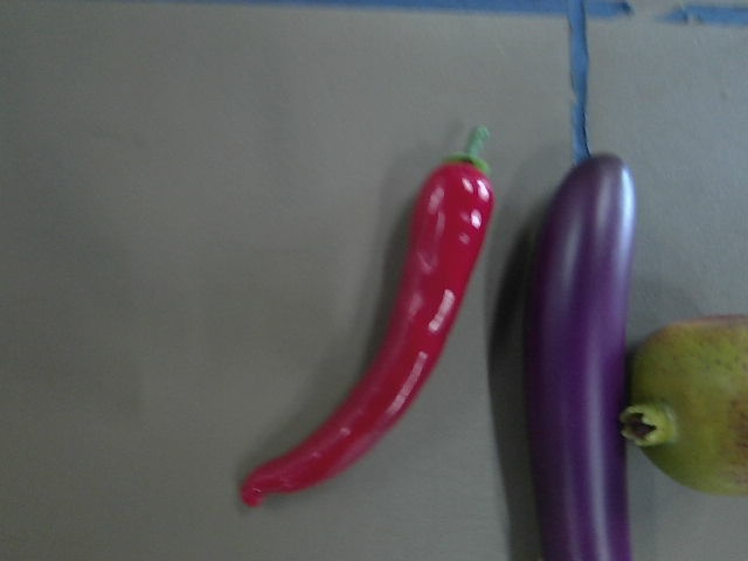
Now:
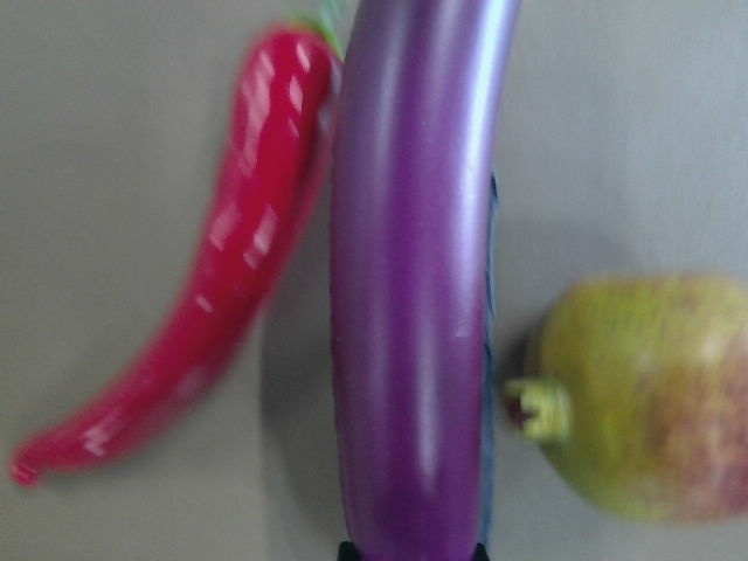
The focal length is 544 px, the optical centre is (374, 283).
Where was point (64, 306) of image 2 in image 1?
[277, 369]
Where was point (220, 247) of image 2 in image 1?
[411, 321]
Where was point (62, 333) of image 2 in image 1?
[276, 390]
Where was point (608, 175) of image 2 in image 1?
[668, 238]
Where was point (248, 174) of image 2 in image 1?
[430, 270]
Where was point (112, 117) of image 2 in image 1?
[303, 221]
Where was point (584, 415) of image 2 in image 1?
[690, 428]
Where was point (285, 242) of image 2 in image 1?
[454, 313]
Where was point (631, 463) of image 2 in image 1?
[726, 459]
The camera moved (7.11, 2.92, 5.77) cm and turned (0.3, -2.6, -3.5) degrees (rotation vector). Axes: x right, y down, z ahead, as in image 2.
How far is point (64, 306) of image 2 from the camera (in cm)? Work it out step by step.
Match in image 1: (277, 369)
Lens distortion: small
Without the rotation = (277, 369) rotated by (-0.3, 2.6, 3.5) degrees = (297, 366)
Parallax in x = 297 − 64 = 233 px
Pixels from centre = 297 − 374 = -77 px
Depth = (focal length × move right − pixels from centre × move ahead) / parallax = (544 × 7.11 − (-77) × 5.77) / 233 = (3867.84 − (-444.29)) / 233 = 4312.13 / 233 = 18.5 cm
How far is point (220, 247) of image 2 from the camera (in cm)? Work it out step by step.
Match in image 1: (411, 321)
Lens distortion: small
Without the rotation = (411, 321) rotated by (-0.3, 2.6, 3.5) degrees = (433, 327)
Parallax in x = 433 − 220 = 213 px
Pixels from centre = 433 − 374 = 59 px
Depth = (focal length × move right − pixels from centre × move ahead) / parallax = (544 × 7.11 − 59 × 5.77) / 213 = (3867.84 − 340.43) / 213 = 3527.41 / 213 = 16.6 cm
